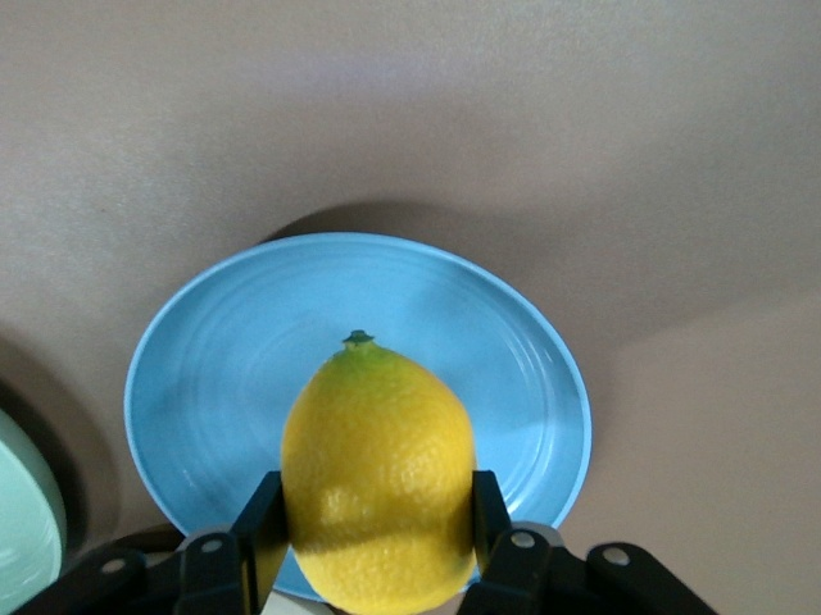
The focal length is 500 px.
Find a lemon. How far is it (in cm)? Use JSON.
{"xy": [377, 438], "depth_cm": 13.6}
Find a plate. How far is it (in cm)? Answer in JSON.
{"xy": [223, 361], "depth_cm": 21.8}
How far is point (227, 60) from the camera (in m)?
0.179
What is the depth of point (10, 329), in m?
0.233
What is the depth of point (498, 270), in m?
0.209
